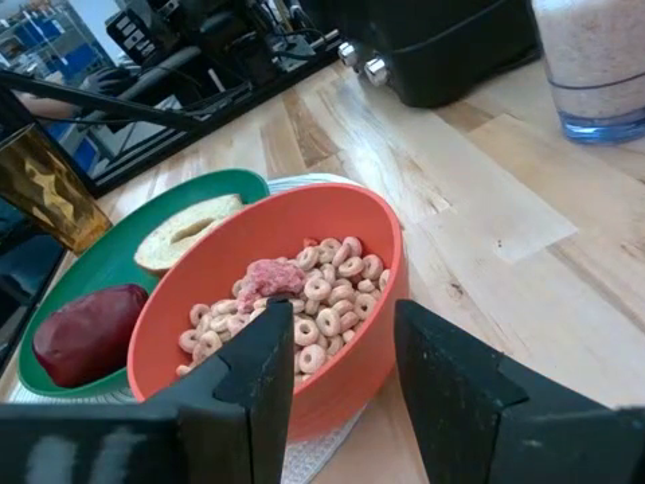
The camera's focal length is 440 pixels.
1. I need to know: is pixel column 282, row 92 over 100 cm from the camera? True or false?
false
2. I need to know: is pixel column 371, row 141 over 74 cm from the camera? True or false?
false
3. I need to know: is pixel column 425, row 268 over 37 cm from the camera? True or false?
false
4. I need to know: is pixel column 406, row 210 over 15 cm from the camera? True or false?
true
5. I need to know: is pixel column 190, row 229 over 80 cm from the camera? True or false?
false
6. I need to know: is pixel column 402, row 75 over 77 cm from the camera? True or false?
false
